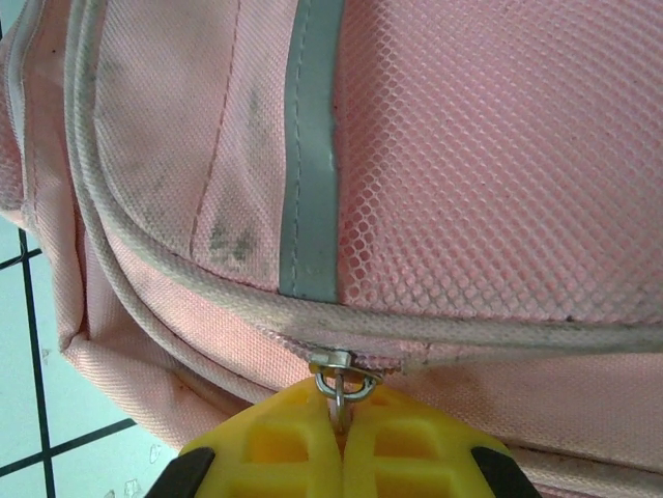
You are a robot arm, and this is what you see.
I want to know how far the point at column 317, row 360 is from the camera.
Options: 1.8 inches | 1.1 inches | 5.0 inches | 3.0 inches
3.0 inches
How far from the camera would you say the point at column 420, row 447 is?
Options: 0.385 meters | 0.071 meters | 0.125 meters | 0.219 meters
0.071 meters
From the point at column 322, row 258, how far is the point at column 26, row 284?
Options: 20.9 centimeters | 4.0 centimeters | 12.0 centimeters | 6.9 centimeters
20.9 centimeters
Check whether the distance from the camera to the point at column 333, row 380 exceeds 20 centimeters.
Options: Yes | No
No
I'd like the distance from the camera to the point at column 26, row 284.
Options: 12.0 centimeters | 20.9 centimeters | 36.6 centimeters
20.9 centimeters
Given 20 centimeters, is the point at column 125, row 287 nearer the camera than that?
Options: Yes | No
Yes
